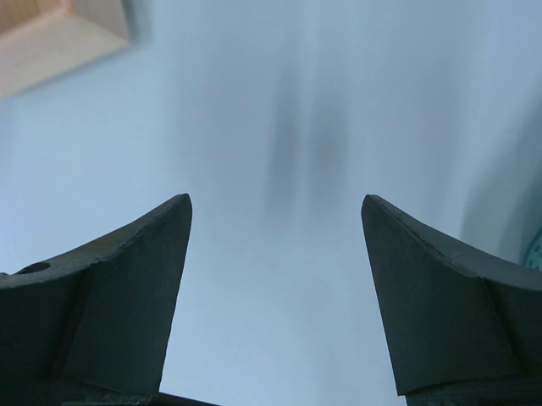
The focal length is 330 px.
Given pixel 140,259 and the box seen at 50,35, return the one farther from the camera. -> box seen at 50,35
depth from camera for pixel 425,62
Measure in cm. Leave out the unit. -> 28.1
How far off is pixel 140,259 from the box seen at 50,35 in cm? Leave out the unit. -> 28.5
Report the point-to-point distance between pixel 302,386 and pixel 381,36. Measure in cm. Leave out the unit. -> 31.1
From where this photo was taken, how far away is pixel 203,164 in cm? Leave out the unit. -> 31.4
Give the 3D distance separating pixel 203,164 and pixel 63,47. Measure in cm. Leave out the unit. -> 16.1
